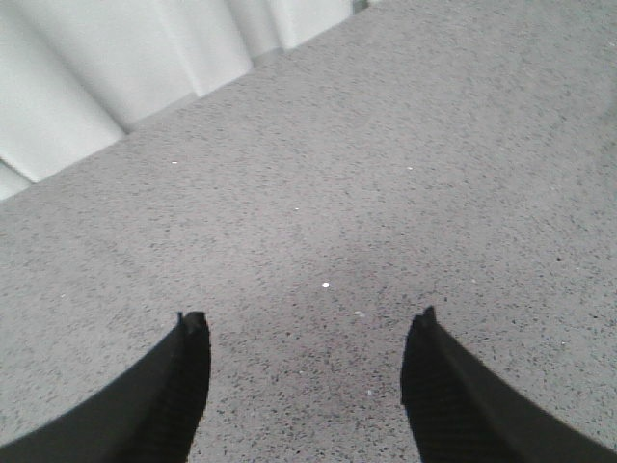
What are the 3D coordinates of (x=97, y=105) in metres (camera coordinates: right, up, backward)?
(-0.210, 0.106, -0.475)

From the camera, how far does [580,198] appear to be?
1.376 ft

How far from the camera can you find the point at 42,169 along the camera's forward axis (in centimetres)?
48.6

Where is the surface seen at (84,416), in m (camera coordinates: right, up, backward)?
(-0.033, -0.030, -0.070)

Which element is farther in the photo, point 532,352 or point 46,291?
point 46,291

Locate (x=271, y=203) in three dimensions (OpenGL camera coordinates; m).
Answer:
(-0.037, 0.009, -0.455)

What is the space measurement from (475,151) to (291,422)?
0.29m

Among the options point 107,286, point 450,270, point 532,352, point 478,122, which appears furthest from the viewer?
point 478,122

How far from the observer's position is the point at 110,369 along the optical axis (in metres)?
0.40

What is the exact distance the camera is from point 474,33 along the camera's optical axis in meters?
0.52

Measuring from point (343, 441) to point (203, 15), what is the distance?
37.3 centimetres

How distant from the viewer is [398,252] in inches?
16.46

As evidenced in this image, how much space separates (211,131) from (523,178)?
1.016 feet

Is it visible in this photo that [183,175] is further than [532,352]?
Yes

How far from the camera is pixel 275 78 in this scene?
0.52 m

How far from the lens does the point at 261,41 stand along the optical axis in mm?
519

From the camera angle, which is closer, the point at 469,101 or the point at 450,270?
the point at 450,270

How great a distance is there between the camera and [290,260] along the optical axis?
42.7 cm

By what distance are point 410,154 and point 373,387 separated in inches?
8.52

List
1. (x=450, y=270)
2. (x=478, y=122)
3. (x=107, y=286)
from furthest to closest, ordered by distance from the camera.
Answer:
(x=478, y=122), (x=107, y=286), (x=450, y=270)

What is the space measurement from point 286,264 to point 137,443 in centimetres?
35.9

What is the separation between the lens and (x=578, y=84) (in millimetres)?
472

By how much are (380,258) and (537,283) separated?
5.03 inches
